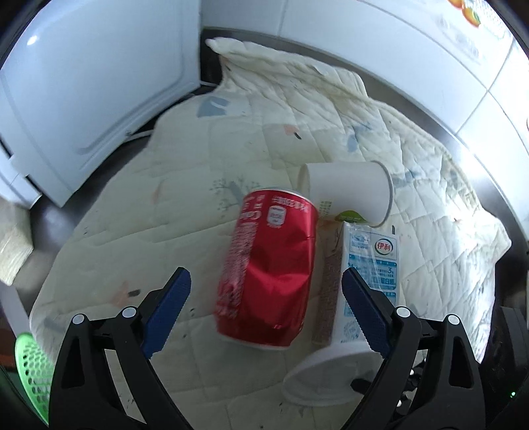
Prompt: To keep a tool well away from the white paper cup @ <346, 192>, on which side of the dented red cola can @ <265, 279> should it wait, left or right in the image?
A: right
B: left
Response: B

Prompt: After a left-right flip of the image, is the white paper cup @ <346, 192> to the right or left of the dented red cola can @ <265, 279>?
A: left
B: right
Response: A

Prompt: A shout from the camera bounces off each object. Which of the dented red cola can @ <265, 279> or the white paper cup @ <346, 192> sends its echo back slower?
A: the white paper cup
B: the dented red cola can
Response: A

